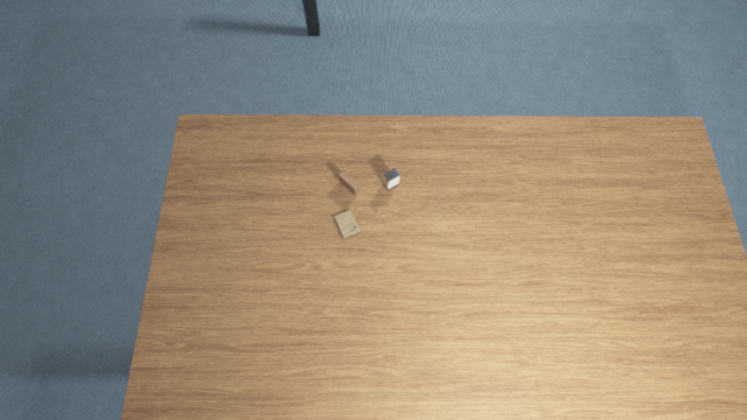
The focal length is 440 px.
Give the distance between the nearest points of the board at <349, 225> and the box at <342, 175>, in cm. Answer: 4.4 cm
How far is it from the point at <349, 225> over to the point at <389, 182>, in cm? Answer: 15.3 cm
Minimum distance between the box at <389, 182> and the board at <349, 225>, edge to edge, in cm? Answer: 11.4 cm
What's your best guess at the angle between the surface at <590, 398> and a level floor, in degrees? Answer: 0°
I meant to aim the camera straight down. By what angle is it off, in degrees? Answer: 21°
